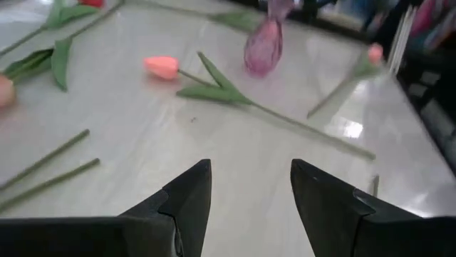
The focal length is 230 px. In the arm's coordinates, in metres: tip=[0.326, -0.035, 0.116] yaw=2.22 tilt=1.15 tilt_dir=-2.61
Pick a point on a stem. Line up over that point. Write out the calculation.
Stem: at (35, 190)
Where the gripper would land: (206, 251)
Offset right in the picture ≈ -0.147 m
Offset up in the picture ≈ 0.035 m
Picture right, in the arm's axes = (cos(yaw), sin(yaw)) = (cos(2.22), sin(2.22)) = (-0.605, 0.797)
Picture up, in the arm's axes = (-sin(yaw), cos(yaw)) = (-0.797, -0.605)
Move = offset right × picture right + offset up × picture up = -0.147 × (-0.605, 0.797) + 0.035 × (-0.797, -0.605) = (0.061, -0.138) m
New position = tip + move = (0.326, -0.035) + (0.061, -0.138) = (0.387, -0.173) m
Distance to move = √(0.061² + (-0.138)²) = 0.151 m
Already lined up (within 0.02 m)? 0.151 ≥ 0.02, so no
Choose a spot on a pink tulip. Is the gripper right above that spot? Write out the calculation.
Pink tulip: at (162, 65)
Where the gripper would land: (206, 251)
Offset right in the picture ≈ -0.082 m
Offset up in the picture ≈ 0.211 m
Picture right, in the arm's axes = (cos(yaw), sin(yaw)) = (cos(2.22), sin(2.22)) = (-0.605, 0.797)
Picture up, in the arm's axes = (-sin(yaw), cos(yaw)) = (-0.797, -0.605)
Move = offset right × picture right + offset up × picture up = -0.082 × (-0.605, 0.797) + 0.211 × (-0.797, -0.605) = (-0.119, -0.193) m
New position = tip + move = (0.326, -0.035) + (-0.119, -0.193) = (0.207, -0.228) m
Distance to move = √((-0.119)² + (-0.193)²) = 0.227 m
Lined up (within 0.02 m)? 0.227 ≥ 0.02, so no
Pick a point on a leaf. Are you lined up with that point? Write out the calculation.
Leaf: at (59, 58)
Where the gripper would land: (206, 251)
Offset right in the picture ≈ -0.205 m
Offset up in the picture ≈ 0.202 m
Picture right, in the arm's axes = (cos(yaw), sin(yaw)) = (cos(2.22), sin(2.22)) = (-0.605, 0.797)
Picture up, in the arm's axes = (-sin(yaw), cos(yaw)) = (-0.797, -0.605)
Move = offset right × picture right + offset up × picture up = -0.205 × (-0.605, 0.797) + 0.202 × (-0.797, -0.605) = (-0.037, -0.286) m
New position = tip + move = (0.326, -0.035) + (-0.037, -0.286) = (0.289, -0.321) m
Distance to move = √((-0.037)² + (-0.286)²) = 0.288 m
Lined up (within 0.02 m)? 0.288 ≥ 0.02, so no
